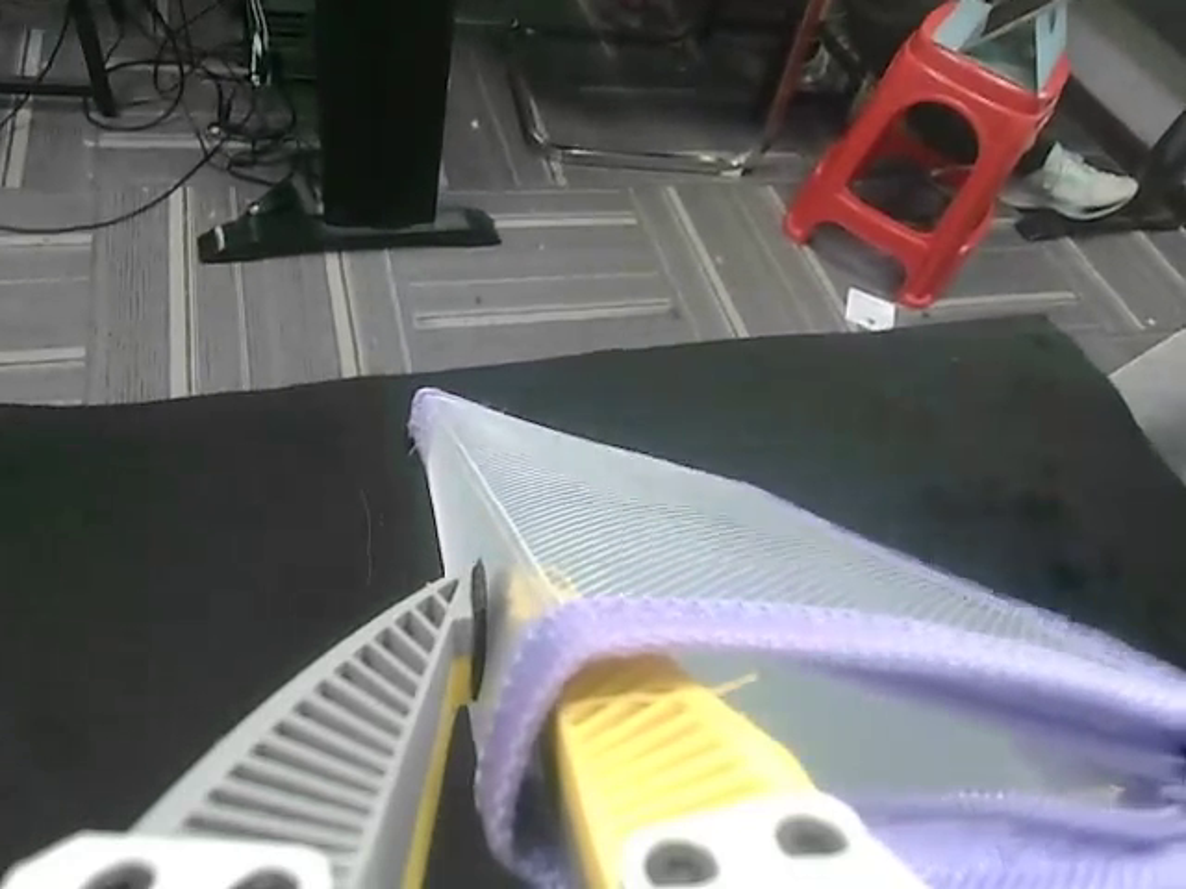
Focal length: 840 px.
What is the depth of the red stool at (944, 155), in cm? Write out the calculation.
True size ≈ 25.8 cm
Endpoints: (864, 109), (999, 187)
Apparent size = √((999 - 864)² + (187 - 109)²) = 156 px
Distance = focal length × true size / apparent size = 840 × 25.8 / 156 = 138.9 cm
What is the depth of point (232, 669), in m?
0.298
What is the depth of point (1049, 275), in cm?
169.9
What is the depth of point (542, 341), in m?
1.298
